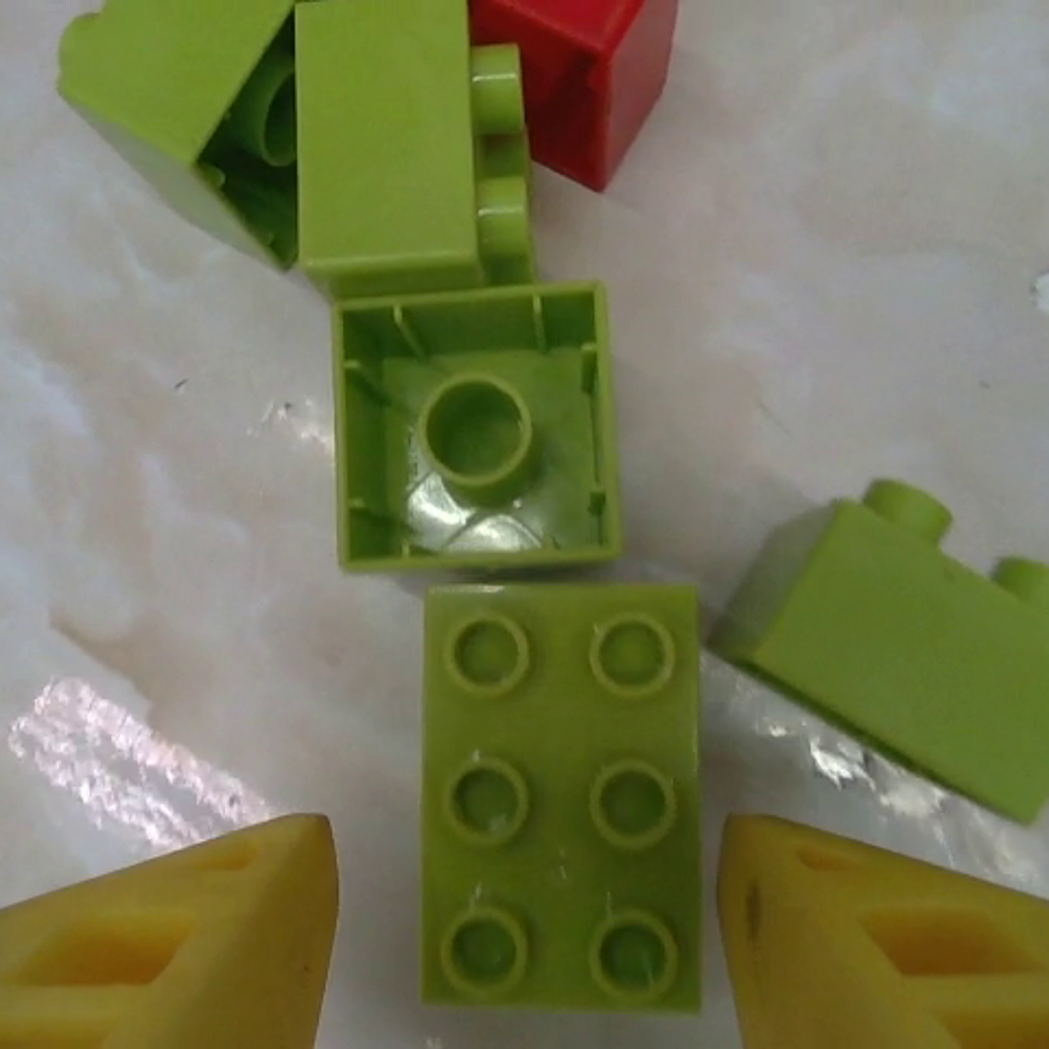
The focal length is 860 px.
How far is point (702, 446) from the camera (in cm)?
11.8
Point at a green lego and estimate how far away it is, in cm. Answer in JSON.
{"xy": [562, 704], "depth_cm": 9.7}
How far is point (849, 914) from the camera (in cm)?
6.8
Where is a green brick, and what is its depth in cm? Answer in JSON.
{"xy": [475, 405], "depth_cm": 10.2}
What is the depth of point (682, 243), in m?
0.121
